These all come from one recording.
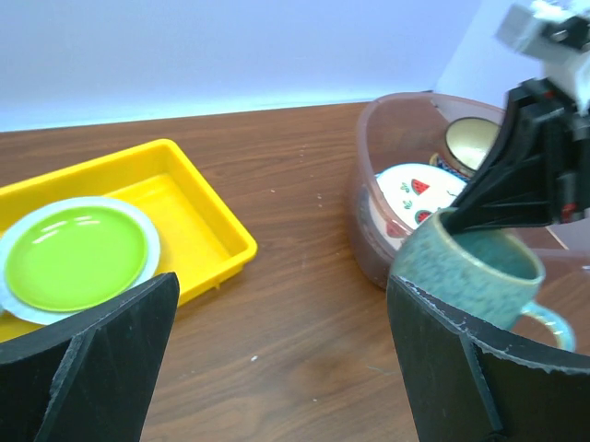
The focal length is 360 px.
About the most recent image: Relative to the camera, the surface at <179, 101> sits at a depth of 68.7 centimeters.
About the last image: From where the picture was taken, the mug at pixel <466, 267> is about 25.4 centimeters away.
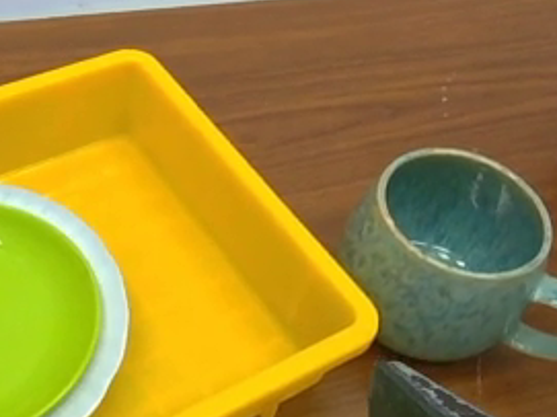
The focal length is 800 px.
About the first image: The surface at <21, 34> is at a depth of 50.4 centimeters.
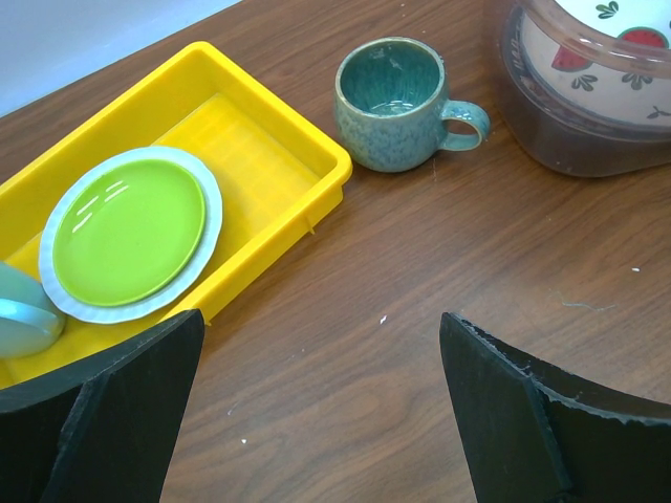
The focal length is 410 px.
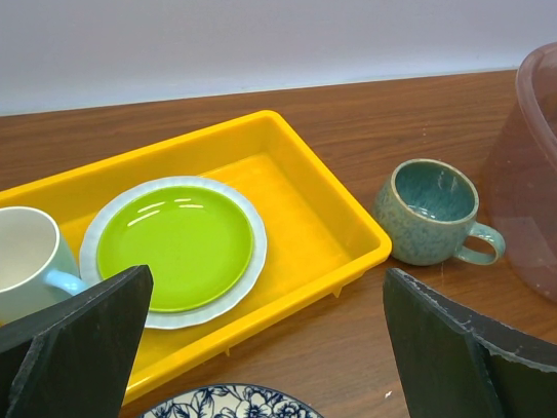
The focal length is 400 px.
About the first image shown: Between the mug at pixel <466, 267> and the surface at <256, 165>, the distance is 45.9 centimeters.
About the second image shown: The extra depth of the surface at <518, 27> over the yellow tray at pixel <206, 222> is 22.6 centimeters.
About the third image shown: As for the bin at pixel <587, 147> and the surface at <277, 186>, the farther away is the surface at <277, 186>.
